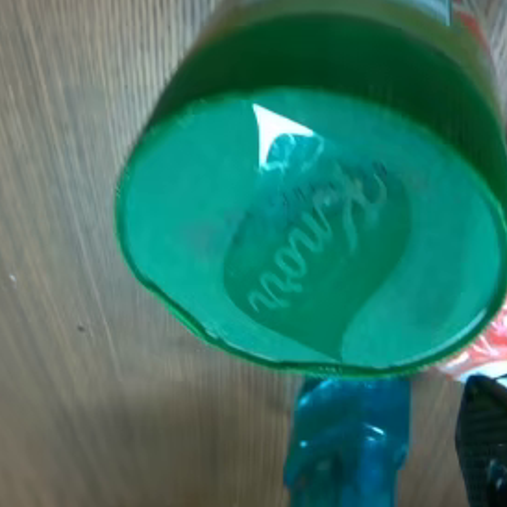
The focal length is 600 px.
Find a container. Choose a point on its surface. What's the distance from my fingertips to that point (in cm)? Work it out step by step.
Where the fingertips would meet: at (216, 400), depth ~ 9.5 cm
Container: at (317, 187), depth ~ 8.8 cm
Ahead = object depth - fingertip depth = 8.8 - 9.5 = -0.7 cm
Right of the fingertips ~ 1.5 cm
Down from the fingertips ~ -3.4 cm
Straight-line distance = sqrt(ahead**2 + right**2 + down**2) = sqrt((-0.7)**2 + 1.5**2 + (-3.4)**2) = 3.8 cm
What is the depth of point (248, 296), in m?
0.11
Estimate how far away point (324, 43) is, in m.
0.09
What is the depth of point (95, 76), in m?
0.19
